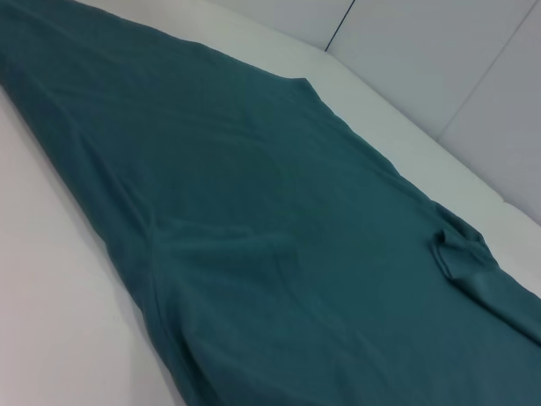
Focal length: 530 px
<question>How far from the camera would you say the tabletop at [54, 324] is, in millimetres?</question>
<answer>253 mm.</answer>
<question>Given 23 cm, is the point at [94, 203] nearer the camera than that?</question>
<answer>No.</answer>
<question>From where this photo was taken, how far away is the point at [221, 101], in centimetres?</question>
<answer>62.2 cm.</answer>
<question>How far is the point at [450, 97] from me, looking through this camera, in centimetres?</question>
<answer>109.5 cm.</answer>
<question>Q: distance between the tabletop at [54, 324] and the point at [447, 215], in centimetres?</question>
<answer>51.8 cm.</answer>
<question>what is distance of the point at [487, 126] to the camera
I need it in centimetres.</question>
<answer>103.3 cm.</answer>
